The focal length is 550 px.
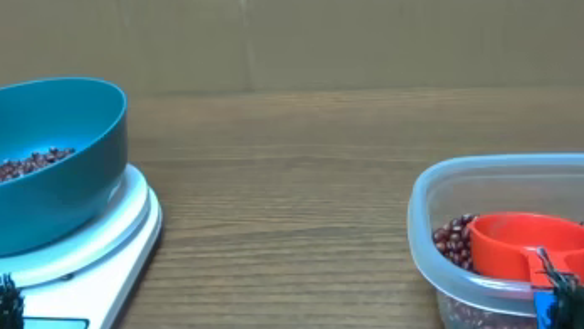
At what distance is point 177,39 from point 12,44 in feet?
0.719

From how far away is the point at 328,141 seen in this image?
52.4cm

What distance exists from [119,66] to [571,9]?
0.509 metres

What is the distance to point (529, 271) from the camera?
266mm

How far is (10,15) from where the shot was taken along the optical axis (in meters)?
0.646

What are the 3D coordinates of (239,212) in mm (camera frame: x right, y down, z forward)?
(-42, 37, 440)

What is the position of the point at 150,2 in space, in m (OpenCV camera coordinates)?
(-0.163, -0.186, 0.609)

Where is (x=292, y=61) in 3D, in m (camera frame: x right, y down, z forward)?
(0.001, -0.119, 0.618)

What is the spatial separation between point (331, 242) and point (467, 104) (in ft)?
0.835

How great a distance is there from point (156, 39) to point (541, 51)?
428 millimetres

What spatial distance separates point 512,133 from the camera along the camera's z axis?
1.651ft

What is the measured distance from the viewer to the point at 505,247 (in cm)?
27.8

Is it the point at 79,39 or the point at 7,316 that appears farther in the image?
the point at 79,39

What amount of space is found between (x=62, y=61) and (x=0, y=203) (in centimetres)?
40.2

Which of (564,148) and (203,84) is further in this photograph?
(203,84)

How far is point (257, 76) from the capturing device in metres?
0.634

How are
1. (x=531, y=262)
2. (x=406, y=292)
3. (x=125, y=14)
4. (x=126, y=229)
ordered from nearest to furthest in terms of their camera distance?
(x=531, y=262) < (x=406, y=292) < (x=126, y=229) < (x=125, y=14)

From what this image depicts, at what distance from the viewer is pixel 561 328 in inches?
3.78

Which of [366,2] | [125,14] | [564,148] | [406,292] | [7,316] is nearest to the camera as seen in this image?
[7,316]

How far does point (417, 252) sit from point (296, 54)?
38.1cm

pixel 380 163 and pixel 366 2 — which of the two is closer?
pixel 380 163

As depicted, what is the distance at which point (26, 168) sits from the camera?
42.2 cm

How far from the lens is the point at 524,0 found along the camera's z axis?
54.3cm
